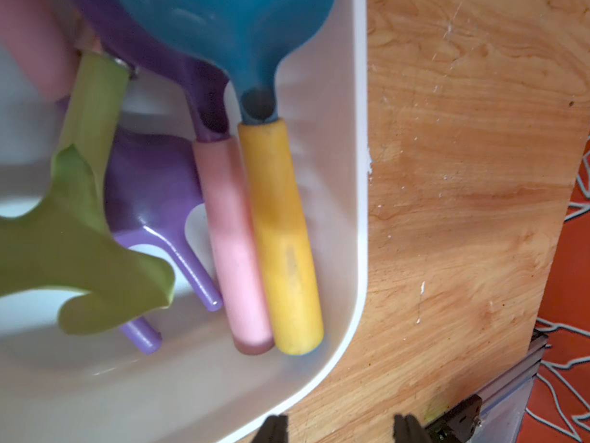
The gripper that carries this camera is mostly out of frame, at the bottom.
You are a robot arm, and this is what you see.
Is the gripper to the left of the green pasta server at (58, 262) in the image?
nope

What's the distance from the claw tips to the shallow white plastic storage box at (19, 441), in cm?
12.6 cm from the fingertips.

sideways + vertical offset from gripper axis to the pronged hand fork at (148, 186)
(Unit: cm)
The offset is 7.1 cm left and 5.1 cm up.

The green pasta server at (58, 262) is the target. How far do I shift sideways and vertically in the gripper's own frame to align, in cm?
In the gripper frame, pointing the fingers straight at the green pasta server at (58, 262) calls for a shift of 8.4 cm left and 4.0 cm up.

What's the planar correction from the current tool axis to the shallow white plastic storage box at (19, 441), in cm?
To center the shallow white plastic storage box at (19, 441) on the tool axis, the gripper moves 12.1 cm left and 3.0 cm down.

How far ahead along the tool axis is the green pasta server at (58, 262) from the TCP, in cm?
2.3 cm ahead.

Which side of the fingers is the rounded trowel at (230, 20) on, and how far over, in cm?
3.2 cm left, approximately.

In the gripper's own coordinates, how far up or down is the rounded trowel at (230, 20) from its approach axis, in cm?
The TCP, moving up or down in the tool frame to center on the rounded trowel at (230, 20), needs to go 10.0 cm up.

